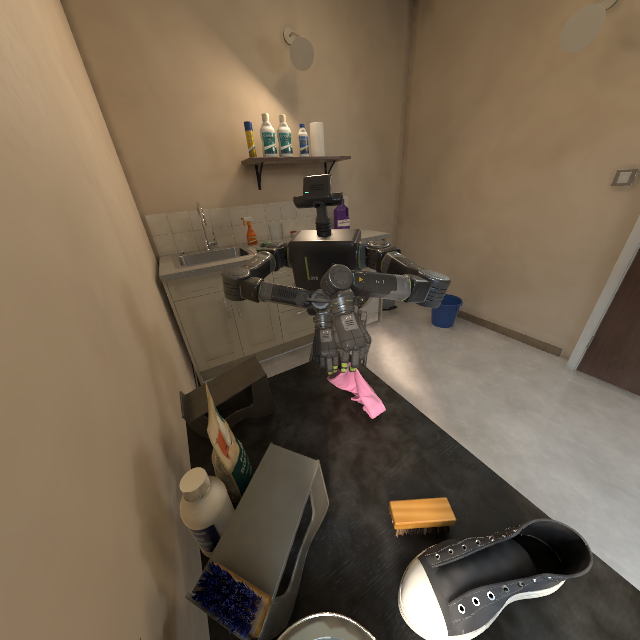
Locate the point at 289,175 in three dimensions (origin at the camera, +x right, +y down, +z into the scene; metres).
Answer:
(-0.269, -1.275, 2.219)

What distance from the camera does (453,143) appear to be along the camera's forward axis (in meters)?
2.228

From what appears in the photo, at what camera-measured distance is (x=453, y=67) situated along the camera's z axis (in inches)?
81.24

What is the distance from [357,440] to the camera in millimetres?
656

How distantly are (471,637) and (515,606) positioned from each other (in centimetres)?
9.4

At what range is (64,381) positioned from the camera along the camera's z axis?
31.0 centimetres

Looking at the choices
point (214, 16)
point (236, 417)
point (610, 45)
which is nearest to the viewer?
point (236, 417)

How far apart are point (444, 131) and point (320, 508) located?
2.945 metres

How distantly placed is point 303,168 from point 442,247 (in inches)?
62.21

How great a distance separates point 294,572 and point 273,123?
2.569 meters

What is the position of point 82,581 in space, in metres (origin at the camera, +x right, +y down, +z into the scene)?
(-0.225, 0.247, 0.238)

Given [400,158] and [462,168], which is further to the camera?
[400,158]

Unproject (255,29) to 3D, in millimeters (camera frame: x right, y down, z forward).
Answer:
(-448, -2019, 1748)

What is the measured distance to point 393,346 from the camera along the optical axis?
2.264m

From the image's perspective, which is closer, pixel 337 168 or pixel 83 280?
pixel 83 280

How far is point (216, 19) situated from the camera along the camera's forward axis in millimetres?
1636

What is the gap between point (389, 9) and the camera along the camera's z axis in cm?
211.5

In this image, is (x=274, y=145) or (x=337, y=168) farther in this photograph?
(x=337, y=168)

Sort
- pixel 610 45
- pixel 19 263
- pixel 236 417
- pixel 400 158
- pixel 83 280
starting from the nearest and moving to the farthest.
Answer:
1. pixel 19 263
2. pixel 83 280
3. pixel 236 417
4. pixel 610 45
5. pixel 400 158

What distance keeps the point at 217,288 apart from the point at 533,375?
91.91 inches

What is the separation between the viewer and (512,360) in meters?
1.990

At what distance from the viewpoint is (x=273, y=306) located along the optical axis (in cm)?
196.8

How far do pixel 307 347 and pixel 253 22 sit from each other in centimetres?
240.5
